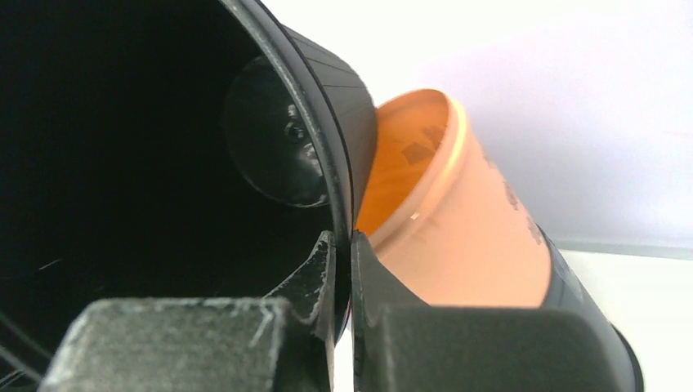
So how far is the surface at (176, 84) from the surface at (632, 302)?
25.9in or so.
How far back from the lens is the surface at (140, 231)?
Close to 8.9in.
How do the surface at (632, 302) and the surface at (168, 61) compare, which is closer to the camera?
The surface at (168, 61) is closer to the camera.
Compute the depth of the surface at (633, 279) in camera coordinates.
The camera is 21.4in from the surface at (633, 279).
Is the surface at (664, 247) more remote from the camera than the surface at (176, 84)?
Yes.
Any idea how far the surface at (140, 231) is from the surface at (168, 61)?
4.3in or so.
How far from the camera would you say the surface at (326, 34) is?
That's 24.7in.
